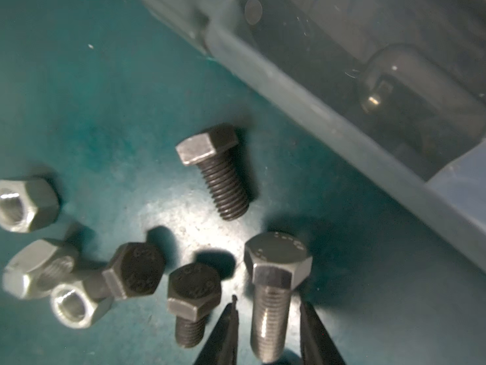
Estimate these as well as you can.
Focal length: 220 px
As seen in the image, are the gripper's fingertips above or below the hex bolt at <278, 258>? Below.
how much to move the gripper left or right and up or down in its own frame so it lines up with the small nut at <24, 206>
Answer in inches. Left by 4.5 inches, up by 1.3 inches.
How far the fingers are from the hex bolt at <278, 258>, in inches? 1.2 inches.
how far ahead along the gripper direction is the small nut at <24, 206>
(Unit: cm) 3.0 centimetres.
